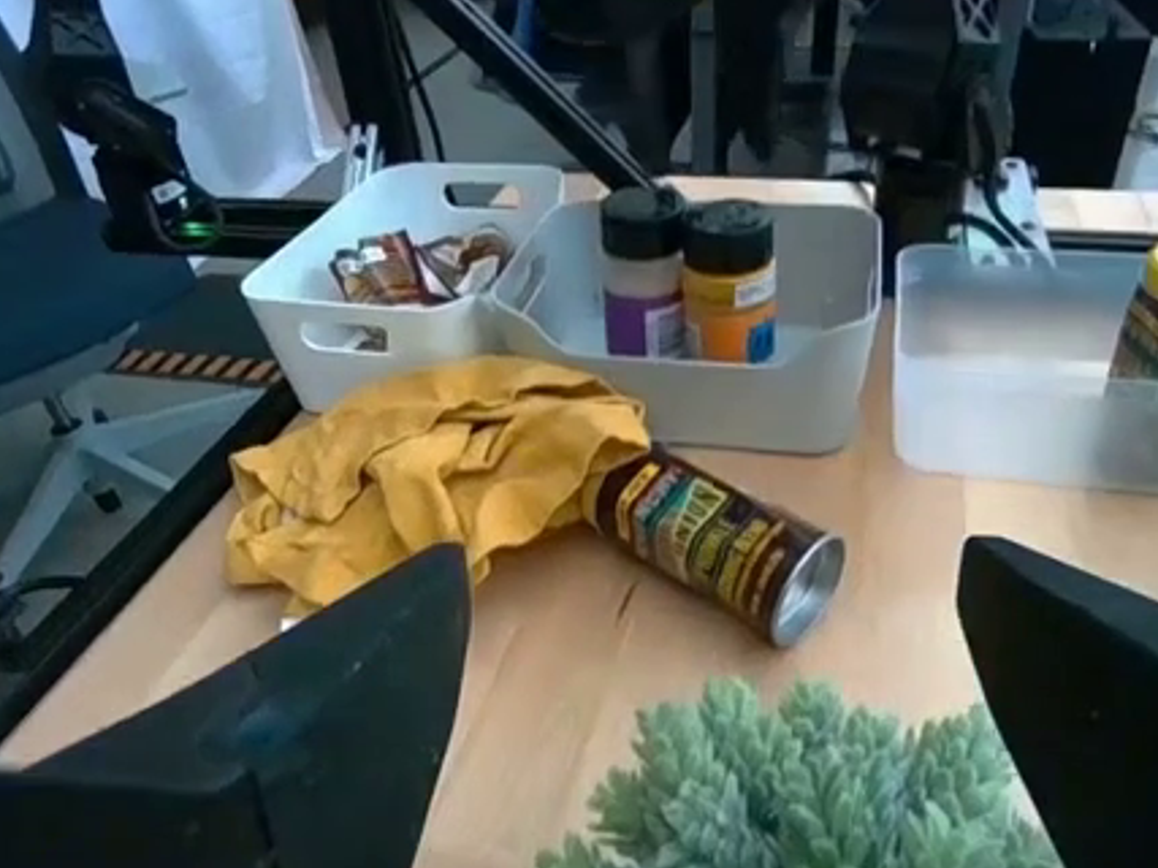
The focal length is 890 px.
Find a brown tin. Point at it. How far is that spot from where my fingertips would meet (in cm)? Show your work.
Where the fingertips would meet: at (708, 586), depth: about 10.9 cm
Brown tin: at (714, 546), depth: about 35.8 cm
Ahead = object depth - fingertip depth = 35.8 - 10.9 = 24.9 cm
Right of the fingertips: about 2.7 cm
Down from the fingertips: about 2.6 cm
Total distance = sqrt(ahead^2 + right^2 + down^2) = sqrt(24.9^2 + 2.7^2 + 2.6^2) = 25.2 cm
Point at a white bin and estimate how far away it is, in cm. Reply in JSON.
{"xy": [804, 381], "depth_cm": 42.9}
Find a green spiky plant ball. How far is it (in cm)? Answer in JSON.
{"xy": [804, 804], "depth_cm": 16.1}
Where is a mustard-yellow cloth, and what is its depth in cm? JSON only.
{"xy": [437, 478], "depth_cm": 37.6}
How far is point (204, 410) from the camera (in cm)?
194.9
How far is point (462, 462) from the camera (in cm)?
39.7
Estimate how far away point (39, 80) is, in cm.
65.1
